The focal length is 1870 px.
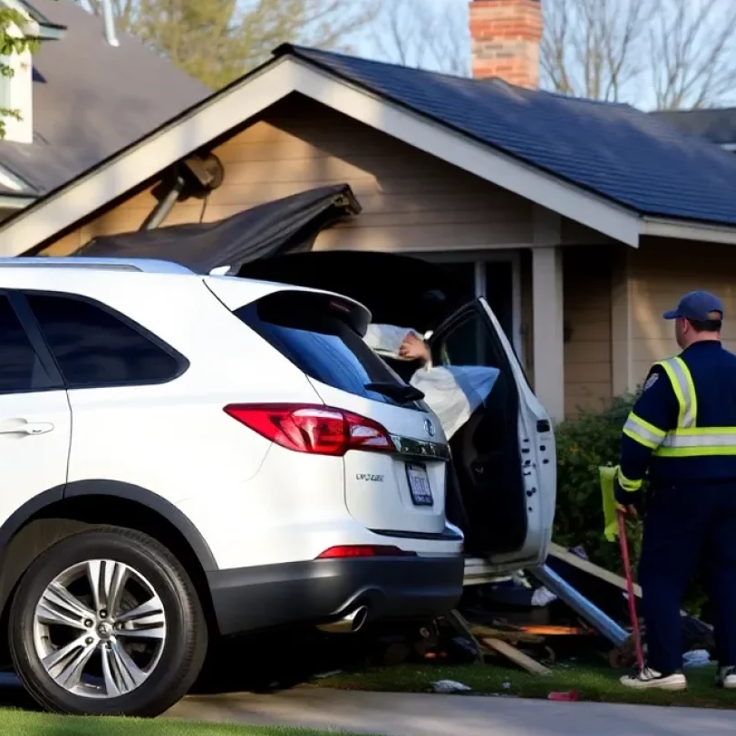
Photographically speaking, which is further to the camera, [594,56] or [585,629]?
[594,56]

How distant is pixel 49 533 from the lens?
810cm

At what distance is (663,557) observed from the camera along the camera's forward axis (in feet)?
29.1

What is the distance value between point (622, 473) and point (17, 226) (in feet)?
29.9

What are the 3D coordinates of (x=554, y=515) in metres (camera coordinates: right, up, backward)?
(1.07, -0.84, -10.71)

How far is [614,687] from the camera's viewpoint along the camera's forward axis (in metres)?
8.94

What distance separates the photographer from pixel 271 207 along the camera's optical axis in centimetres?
1578

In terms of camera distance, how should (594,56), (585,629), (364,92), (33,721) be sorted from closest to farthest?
(33,721), (585,629), (364,92), (594,56)

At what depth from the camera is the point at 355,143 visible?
16196 millimetres

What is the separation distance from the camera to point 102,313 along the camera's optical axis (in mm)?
8128

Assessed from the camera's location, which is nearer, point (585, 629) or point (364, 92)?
point (585, 629)

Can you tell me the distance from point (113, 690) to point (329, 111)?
9.14 m

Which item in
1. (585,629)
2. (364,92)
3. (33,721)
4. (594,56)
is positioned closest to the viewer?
(33,721)

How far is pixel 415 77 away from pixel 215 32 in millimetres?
26381

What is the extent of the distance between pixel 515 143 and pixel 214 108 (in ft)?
8.46

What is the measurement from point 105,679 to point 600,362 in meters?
8.92

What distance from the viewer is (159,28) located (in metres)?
43.5

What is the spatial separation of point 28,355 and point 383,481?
163 centimetres

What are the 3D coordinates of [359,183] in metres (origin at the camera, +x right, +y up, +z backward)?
(-0.07, 1.60, -16.23)

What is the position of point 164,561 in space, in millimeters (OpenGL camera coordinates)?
(-847, -805, -7813)

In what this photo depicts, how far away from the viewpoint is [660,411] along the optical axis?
8754mm

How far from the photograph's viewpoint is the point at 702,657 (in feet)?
33.3

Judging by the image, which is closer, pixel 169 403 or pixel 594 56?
pixel 169 403
